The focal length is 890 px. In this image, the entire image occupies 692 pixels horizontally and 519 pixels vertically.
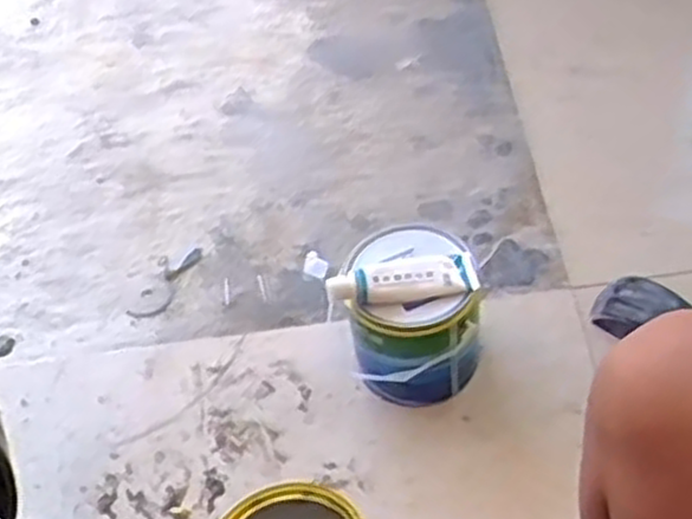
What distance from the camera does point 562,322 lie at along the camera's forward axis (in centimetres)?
112.2

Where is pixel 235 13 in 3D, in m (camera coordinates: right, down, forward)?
(-0.186, -0.420, 1.563)

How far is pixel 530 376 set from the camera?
3.513ft

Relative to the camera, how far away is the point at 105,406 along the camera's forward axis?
3.635ft

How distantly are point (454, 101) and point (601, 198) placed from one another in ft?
1.10

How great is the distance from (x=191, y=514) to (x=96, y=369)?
0.831 feet

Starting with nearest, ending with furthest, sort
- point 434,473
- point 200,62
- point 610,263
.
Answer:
point 434,473 → point 610,263 → point 200,62

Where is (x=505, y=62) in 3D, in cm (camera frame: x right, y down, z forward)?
(25.5, -31.5, 142.2)

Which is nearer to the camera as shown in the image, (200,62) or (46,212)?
(46,212)

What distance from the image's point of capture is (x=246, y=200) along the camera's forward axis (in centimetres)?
129.1

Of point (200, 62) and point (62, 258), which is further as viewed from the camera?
point (200, 62)

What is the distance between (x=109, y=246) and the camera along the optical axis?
1269 mm

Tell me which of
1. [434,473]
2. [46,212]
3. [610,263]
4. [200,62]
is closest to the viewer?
[434,473]

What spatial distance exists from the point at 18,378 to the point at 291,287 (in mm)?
359

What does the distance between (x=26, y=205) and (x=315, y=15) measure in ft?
1.85

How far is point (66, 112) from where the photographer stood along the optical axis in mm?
1431

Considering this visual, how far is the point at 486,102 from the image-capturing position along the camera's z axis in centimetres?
137.1

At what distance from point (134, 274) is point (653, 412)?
2.954ft

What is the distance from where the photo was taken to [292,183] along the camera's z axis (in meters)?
1.30

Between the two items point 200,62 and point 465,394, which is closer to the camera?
point 465,394

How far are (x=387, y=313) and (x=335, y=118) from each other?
51.8 centimetres

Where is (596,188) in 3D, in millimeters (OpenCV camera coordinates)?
(427, -121, 1497)

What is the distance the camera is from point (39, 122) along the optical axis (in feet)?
4.73
